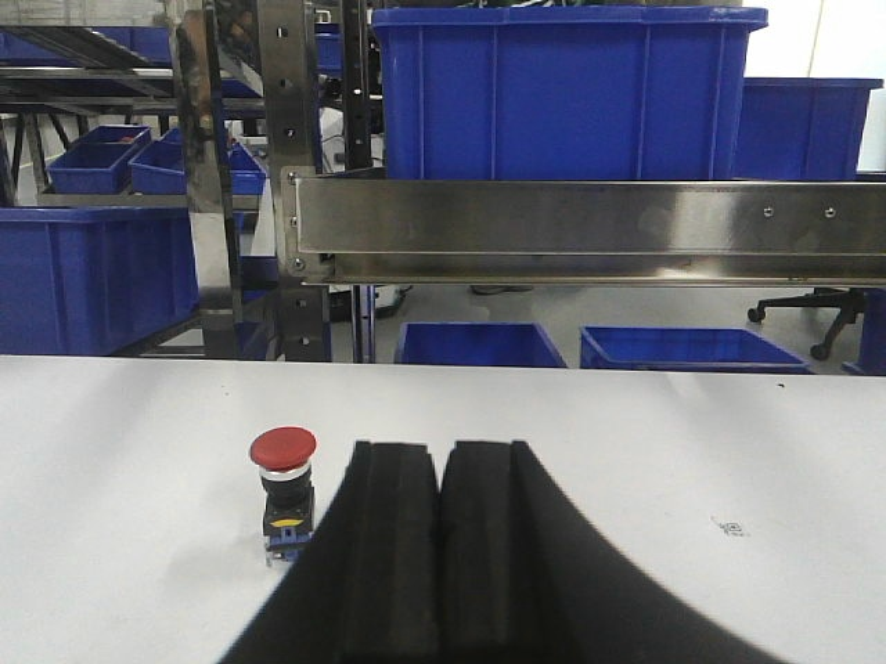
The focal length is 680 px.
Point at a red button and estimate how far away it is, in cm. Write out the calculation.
Position in the image: (284, 448)
Opposite edges: (251, 449), (314, 449)
Size in the image = 314 - 251 = 63 px
Physical size ≈ 3.6 cm
Distance = focal length · physical size / size in the image = 680 · 3.6 / 63 = 38.9 cm
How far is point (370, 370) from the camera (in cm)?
65.2
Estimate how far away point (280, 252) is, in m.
0.763
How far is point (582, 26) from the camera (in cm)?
60.1
